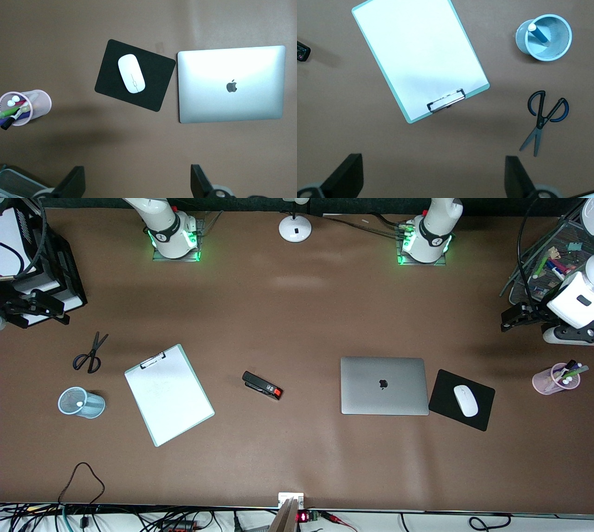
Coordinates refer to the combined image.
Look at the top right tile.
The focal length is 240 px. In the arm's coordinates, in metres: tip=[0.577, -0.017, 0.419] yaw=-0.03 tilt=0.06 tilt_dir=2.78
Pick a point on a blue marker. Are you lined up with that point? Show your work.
Blue marker: pixel (534, 30)
Where the gripper would land: (455, 81)
Gap right in the picture ≈ 0.162 m
Gap up in the picture ≈ 0.111 m
Picture right, in the arm's axes = (cos(yaw), sin(yaw)) = (cos(-0.03), sin(-0.03)) = (1.000, -0.030)
Picture up, in the arm's axes = (-sin(yaw), cos(yaw)) = (0.030, 1.000)
Move = gap right * picture right + gap up * picture up = 0.162 * (1.000, -0.030) + 0.111 * (0.030, 1.000) = (0.165, 0.106) m
New position = tip + move = (0.577, -0.017) + (0.165, 0.106) = (0.742, 0.089) m
Distance to move = sqrt(0.165^2 + 0.106^2) = 0.196 m
Lined up (within 0.02 m)? 0.196 >= 0.02, so no
